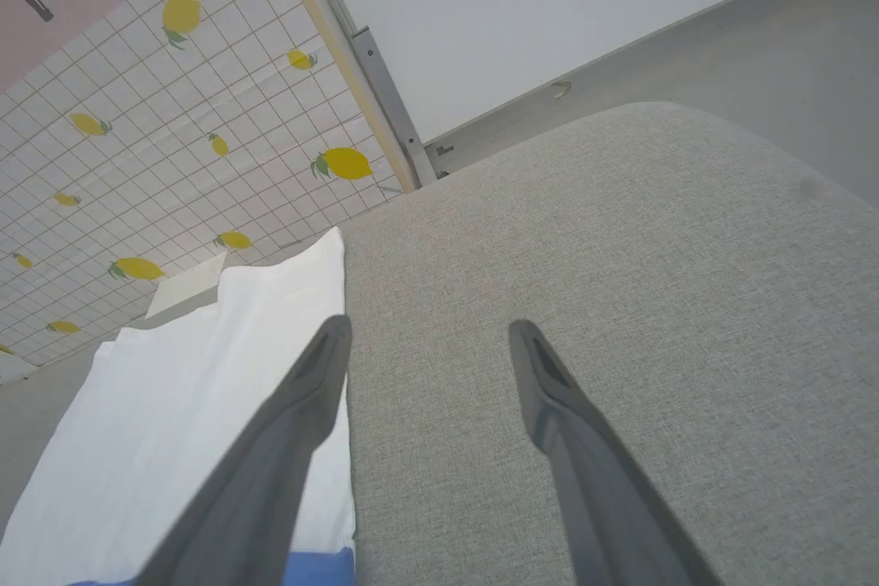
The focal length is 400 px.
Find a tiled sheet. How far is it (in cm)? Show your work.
Location: (106, 184)
Endpoints: (49, 57), (167, 275)
Apparent size = sqrt((167 - 49)^2 + (275 - 57)^2) = 248 px
Physical size: about 50.3 cm
Depth = focal length * physical size / apparent size = 400 * 50.3 / 248 = 81.1 cm
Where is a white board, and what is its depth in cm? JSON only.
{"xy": [470, 51], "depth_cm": 92.3}
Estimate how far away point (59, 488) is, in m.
0.32
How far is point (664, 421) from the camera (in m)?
0.19
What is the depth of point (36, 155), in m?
0.77
